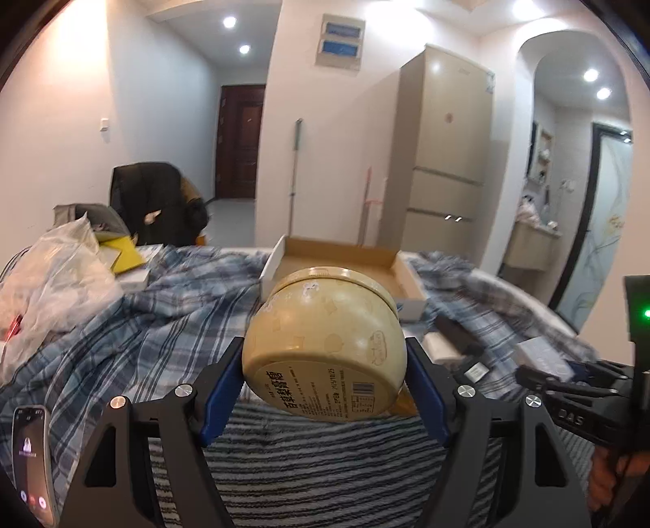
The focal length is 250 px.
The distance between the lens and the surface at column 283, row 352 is 3 in.
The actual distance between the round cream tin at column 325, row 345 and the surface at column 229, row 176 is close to 179 in.
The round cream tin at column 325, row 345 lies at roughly 3 in from the camera.
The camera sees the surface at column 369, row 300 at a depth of 4 in.
